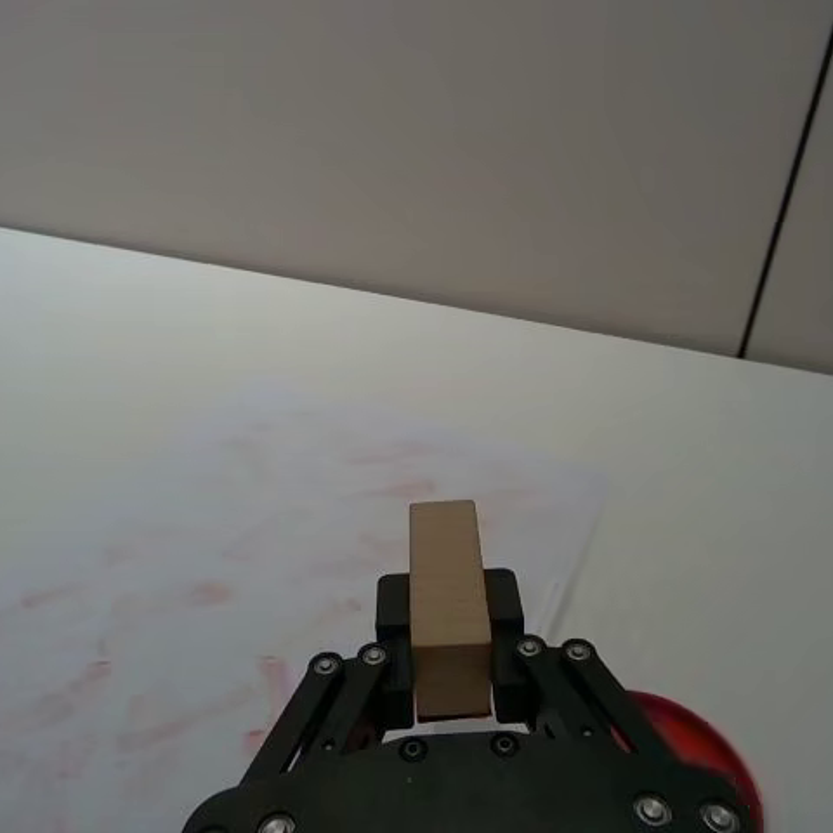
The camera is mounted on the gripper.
- Please tell me how long the stamp at (x=448, y=589) is. Tell me briefly.
- About 51 mm, I think.
- How far away from the viewer does the paper at (x=188, y=573) sit? Tell me briefly.
- Estimated at 277 mm.
- How far away does the stamp at (x=448, y=589) sit from the point where this was shot? Tell me briefly.
- About 161 mm from the camera.
- What's the minimum gripper opening that fits around the stamp at (x=448, y=589)? Tell me briefly.
- I'd say 18 mm.
- Based on this photo, what's the distance between the stamp at (x=448, y=589) and the paper at (x=188, y=573)? Tell me briefly.
- Just about 156 mm.
